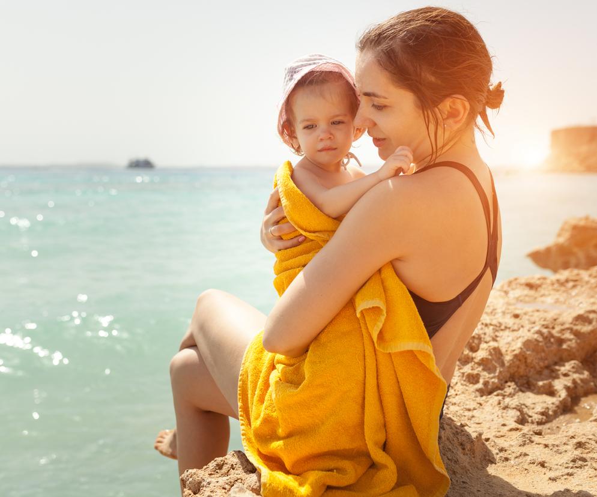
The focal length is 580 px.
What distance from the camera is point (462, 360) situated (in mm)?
2840

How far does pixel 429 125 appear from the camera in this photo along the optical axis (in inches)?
68.1

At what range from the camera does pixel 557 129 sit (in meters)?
64.4

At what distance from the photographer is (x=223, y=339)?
2.11 m

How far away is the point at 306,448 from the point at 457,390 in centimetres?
125

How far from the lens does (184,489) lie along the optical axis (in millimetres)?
1877

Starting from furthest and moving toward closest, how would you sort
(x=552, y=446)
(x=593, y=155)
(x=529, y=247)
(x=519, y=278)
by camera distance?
(x=593, y=155) → (x=529, y=247) → (x=519, y=278) → (x=552, y=446)

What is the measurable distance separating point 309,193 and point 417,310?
1.76ft

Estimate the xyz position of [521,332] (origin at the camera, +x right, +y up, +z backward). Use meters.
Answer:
(1.14, -0.43, -2.98)

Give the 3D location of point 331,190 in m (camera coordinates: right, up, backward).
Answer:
(0.10, 0.18, -1.80)

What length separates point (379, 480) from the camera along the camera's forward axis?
1621 millimetres

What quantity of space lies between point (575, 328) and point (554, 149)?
6739 centimetres

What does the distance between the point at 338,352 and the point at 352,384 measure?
0.32 feet

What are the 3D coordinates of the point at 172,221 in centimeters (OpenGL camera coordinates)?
(-309, 65, -1429)

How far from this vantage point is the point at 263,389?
5.90ft

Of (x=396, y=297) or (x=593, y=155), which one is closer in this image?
(x=396, y=297)

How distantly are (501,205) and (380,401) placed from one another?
15929mm

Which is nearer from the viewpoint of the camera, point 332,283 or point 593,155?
point 332,283

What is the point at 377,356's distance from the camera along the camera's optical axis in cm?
164

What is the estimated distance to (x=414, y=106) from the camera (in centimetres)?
171

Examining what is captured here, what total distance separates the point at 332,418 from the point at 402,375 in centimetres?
23

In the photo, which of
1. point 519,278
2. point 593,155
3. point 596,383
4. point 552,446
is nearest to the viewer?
point 552,446

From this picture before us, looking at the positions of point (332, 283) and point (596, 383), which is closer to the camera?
point (332, 283)
